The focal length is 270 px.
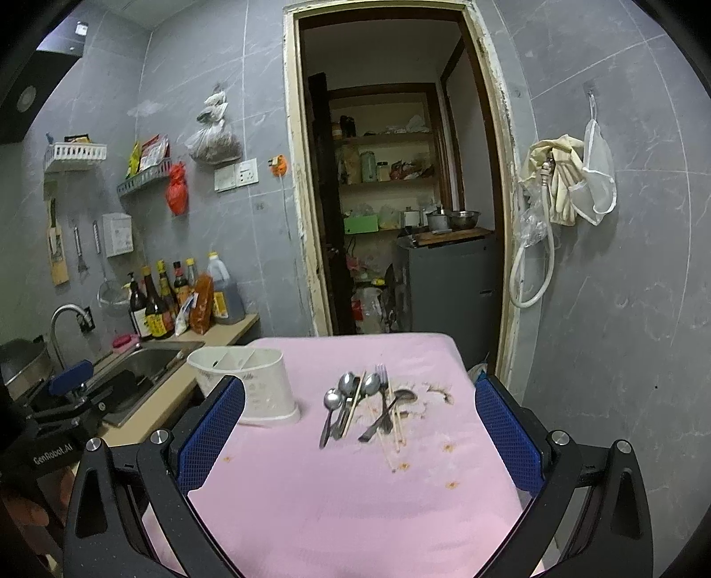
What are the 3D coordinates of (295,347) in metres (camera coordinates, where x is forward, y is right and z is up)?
(0.633, -0.147, -0.114)

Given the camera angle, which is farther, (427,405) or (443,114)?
(443,114)

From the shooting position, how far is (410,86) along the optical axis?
1.65 metres

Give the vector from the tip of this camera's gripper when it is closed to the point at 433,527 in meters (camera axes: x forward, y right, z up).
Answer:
(0.090, 0.084, -0.219)

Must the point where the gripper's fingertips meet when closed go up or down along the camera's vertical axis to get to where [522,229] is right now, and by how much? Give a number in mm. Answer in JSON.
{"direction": "up", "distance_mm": 249}

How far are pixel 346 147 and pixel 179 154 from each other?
1436 millimetres

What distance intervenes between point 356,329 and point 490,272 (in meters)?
0.99

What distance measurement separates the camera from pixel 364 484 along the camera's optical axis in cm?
29.7

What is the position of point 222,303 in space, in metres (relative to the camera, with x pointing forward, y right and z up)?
(0.852, -0.458, -0.011)

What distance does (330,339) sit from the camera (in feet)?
2.17

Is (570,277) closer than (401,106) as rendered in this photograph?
Yes

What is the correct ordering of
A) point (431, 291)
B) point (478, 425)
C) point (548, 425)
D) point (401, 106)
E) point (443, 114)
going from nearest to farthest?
point (478, 425) → point (548, 425) → point (431, 291) → point (443, 114) → point (401, 106)

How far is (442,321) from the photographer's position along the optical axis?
1.33 metres

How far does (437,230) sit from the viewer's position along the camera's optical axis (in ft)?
4.86

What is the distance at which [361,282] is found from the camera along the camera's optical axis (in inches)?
85.04

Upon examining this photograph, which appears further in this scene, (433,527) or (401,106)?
(401,106)

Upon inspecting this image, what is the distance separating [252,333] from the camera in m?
1.00

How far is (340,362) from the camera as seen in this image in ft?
1.97

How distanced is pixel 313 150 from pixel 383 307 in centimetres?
126.5

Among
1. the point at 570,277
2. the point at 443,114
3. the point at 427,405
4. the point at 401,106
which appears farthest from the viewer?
the point at 401,106

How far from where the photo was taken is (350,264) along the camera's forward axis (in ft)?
6.57

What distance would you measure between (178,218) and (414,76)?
6.561ft

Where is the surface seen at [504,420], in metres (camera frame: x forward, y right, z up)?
(0.078, 0.051, -0.042)

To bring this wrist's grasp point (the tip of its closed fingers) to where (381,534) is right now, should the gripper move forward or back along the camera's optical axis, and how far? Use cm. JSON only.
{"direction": "forward", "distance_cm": 9.2}

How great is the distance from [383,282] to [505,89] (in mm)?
1608

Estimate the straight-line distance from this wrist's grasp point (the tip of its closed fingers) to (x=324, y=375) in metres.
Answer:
0.46

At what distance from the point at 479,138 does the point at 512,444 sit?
5.389ft
